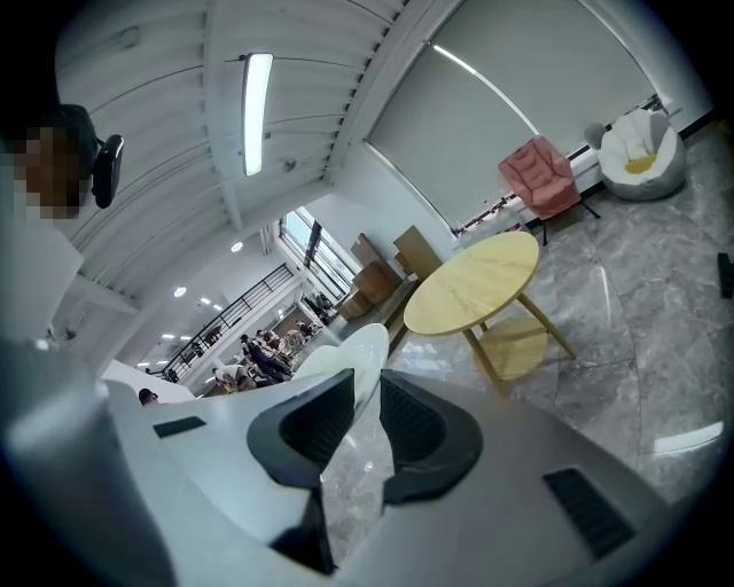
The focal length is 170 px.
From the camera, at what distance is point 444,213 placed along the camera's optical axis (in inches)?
91.83

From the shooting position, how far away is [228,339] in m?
5.227

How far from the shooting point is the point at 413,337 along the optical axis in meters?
1.916

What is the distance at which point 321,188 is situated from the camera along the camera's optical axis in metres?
2.930

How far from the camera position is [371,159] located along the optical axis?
229.8 cm

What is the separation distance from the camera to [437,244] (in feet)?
8.411

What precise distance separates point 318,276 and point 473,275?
18.910ft

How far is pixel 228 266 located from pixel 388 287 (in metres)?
5.646

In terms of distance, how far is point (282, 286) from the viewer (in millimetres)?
5778

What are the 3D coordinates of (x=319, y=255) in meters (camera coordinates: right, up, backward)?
(-1.537, 0.974, -5.379)

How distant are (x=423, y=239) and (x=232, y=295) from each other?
610.6 centimetres

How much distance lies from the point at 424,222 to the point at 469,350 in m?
1.959

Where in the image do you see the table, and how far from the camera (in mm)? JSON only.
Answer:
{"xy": [474, 282], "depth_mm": 521}

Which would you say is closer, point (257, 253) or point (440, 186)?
point (440, 186)

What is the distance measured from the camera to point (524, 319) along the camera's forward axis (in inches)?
25.78

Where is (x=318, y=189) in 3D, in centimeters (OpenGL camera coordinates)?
(-90.5, 176.2, -289.0)

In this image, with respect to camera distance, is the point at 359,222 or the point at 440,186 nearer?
the point at 440,186

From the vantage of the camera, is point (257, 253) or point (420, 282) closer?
point (420, 282)
